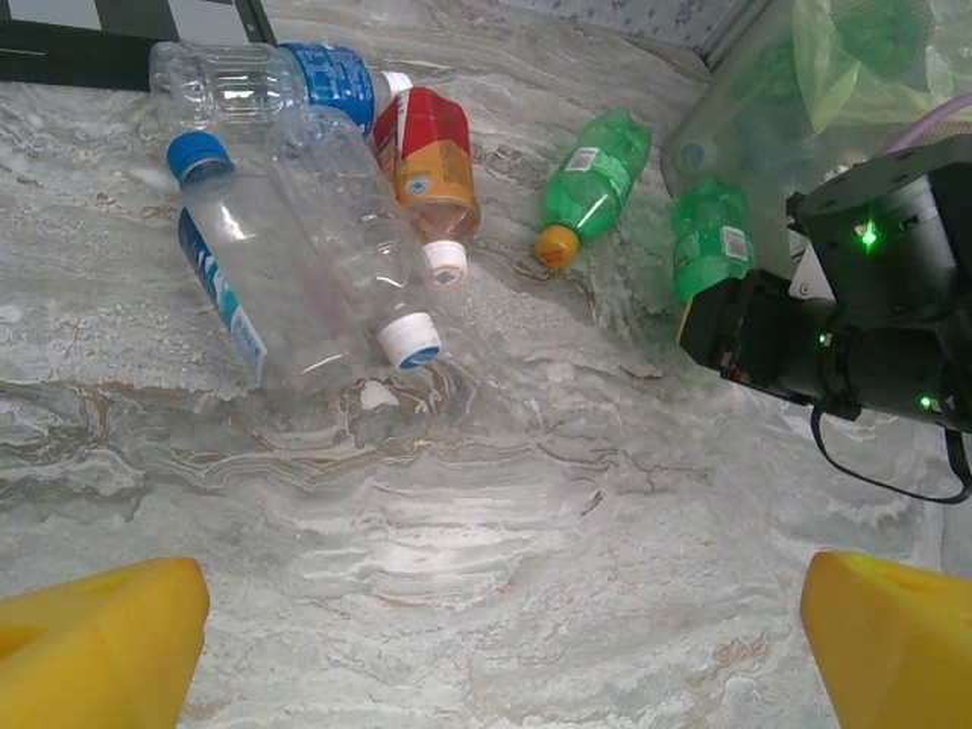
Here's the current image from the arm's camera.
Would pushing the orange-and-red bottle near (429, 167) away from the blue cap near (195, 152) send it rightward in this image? yes
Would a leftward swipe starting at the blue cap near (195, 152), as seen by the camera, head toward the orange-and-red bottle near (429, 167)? no
